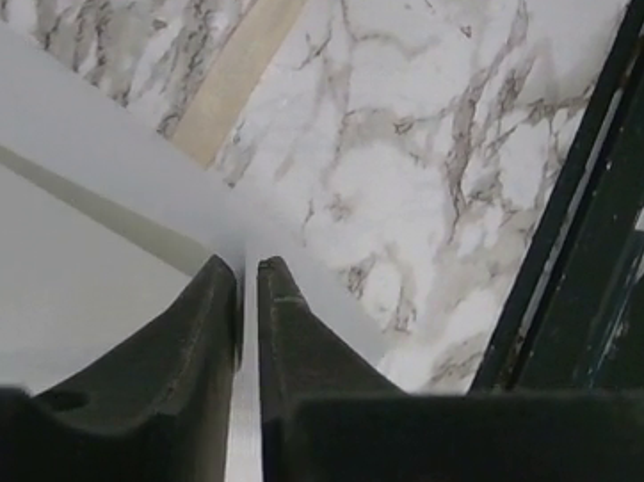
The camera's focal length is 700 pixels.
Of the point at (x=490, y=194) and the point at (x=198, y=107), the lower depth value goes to the point at (x=198, y=107).
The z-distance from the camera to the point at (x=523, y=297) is 47.3 centimeters.
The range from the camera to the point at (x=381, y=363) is 43.1 centimeters.
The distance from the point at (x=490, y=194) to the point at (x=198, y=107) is 19.5 centimeters.
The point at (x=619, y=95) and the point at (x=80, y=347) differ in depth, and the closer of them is the point at (x=80, y=347).
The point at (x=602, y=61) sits 45.8 centimeters from the camera.
